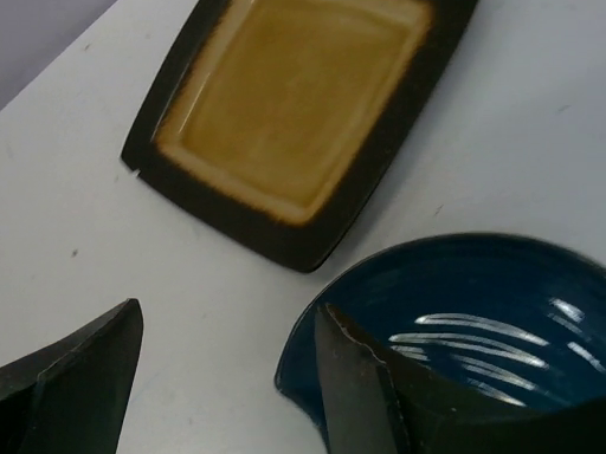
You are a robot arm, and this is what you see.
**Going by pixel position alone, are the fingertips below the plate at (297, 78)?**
Yes.

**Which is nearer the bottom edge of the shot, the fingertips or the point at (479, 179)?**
The fingertips.

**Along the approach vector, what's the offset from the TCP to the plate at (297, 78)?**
20.6cm.

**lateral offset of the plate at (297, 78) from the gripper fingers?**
3.9cm right.

